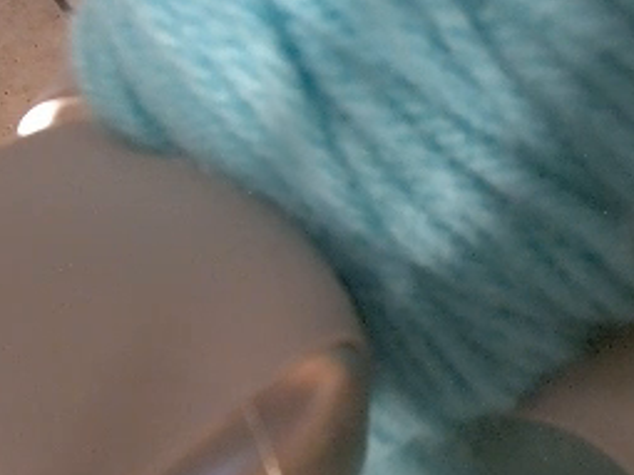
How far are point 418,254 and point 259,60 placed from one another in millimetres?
26

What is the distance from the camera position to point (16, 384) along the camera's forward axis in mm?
60

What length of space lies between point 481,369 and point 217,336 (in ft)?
0.09

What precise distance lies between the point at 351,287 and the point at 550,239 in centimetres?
2.3

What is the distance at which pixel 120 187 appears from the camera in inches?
2.70

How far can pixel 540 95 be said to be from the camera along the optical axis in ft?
0.17

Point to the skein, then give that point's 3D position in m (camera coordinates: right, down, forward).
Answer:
[446, 33], at (0.013, -0.019, 0.054)

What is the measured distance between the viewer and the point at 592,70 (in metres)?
0.05

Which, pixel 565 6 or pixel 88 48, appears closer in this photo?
pixel 565 6

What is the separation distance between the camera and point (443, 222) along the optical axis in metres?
0.06

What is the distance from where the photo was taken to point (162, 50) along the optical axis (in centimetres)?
6.7

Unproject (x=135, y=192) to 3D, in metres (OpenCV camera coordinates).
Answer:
(-0.019, -0.005, 0.068)

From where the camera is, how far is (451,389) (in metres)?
0.06

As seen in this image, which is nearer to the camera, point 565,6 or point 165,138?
point 565,6

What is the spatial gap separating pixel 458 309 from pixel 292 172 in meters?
0.02

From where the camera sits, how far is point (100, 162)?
71 mm

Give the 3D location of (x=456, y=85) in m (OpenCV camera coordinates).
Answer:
(0.014, -0.014, 0.055)
